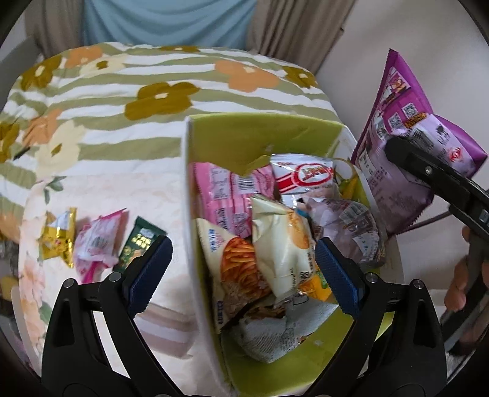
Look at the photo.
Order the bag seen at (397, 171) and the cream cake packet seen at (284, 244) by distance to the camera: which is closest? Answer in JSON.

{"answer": "bag"}

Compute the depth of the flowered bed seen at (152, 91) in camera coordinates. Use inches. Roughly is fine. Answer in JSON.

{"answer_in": 23}

